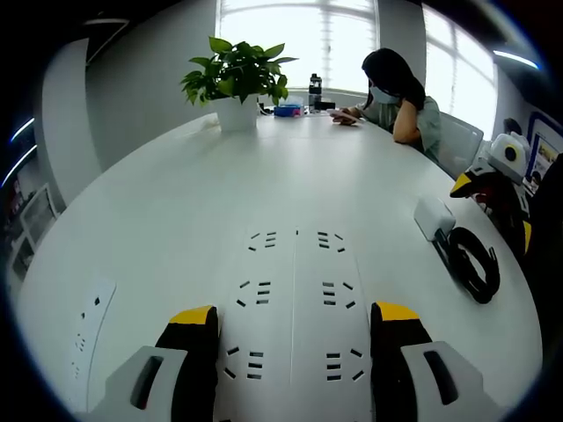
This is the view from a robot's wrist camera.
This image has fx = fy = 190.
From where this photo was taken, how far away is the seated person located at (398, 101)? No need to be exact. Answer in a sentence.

The camera is separated from the seated person located at (398, 101) by 20 in.

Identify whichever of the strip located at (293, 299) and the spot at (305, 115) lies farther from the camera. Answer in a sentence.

Of the two, the strip located at (293, 299) and the spot at (305, 115), the farther is the spot at (305, 115).

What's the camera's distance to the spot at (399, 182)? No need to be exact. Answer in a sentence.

From the viewpoint of this photo, the spot at (399, 182) is 11 in away.

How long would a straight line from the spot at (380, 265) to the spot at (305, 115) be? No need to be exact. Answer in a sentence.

The vector from the spot at (380, 265) to the spot at (305, 115) has a length of 33 in.

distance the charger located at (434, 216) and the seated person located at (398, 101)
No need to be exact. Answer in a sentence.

Going straight from the charger located at (434, 216) to the seated person located at (398, 101) covers 24 in.

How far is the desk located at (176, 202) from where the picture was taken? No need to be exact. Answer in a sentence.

Measured from the camera, the desk located at (176, 202) is 10 in away.

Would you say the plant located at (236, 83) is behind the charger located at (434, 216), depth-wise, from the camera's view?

Yes.

